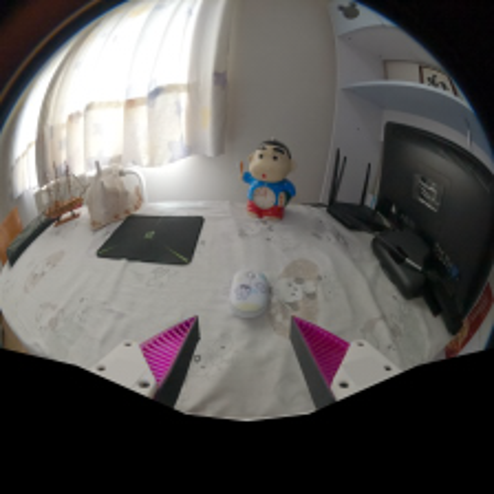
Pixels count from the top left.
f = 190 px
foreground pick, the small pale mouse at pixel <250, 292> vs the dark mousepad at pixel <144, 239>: the small pale mouse
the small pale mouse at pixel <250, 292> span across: 59 mm
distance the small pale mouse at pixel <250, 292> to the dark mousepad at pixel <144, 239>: 301 mm
